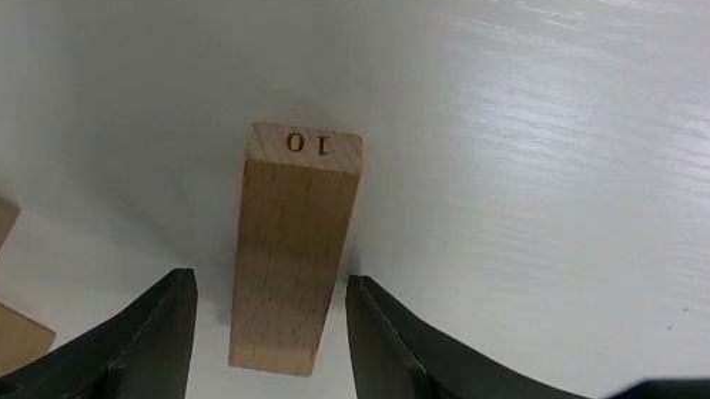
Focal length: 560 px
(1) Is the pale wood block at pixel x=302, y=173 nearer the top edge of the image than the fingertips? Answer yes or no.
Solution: Yes.
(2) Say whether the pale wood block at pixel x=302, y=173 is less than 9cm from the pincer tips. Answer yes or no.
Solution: Yes.
